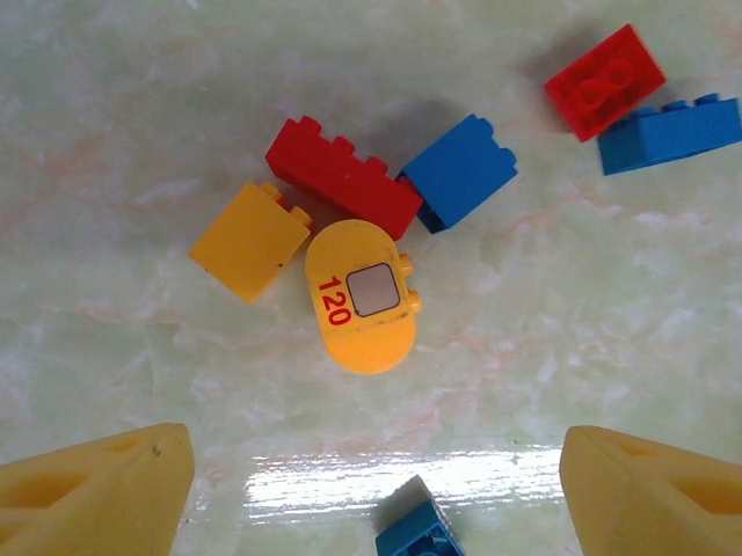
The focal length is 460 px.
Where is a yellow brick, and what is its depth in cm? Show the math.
Location: (253, 238)
Edges: (219, 280), (281, 206)
Size in the image = sqrt((281 - 219)^2 + (280 - 206)^2) = 97 px
Physical size ≈ 3.8 cm
Depth = focal length * physical size / size in the image = 460 * 3.8 / 97 = 18.0 cm
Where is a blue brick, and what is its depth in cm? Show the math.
Location: (462, 168)
Edges: (433, 143), (480, 203)
Size in the image = sqrt((480 - 433)^2 + (203 - 143)^2) = 76 px
Physical size ≈ 3.1 cm
Depth = focal length * physical size / size in the image = 460 * 3.1 / 76 = 18.8 cm
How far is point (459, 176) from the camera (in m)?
0.187
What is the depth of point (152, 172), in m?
0.206
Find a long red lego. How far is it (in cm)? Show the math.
Location: (320, 167)
Edges: (277, 137), (413, 217)
Size in the image = sqrt((413 - 277)^2 + (217 - 137)^2) = 158 px
Physical size ≈ 6.3 cm
Depth = focal length * physical size / size in the image = 460 * 6.3 / 158 = 18.3 cm
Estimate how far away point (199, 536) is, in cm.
21.1
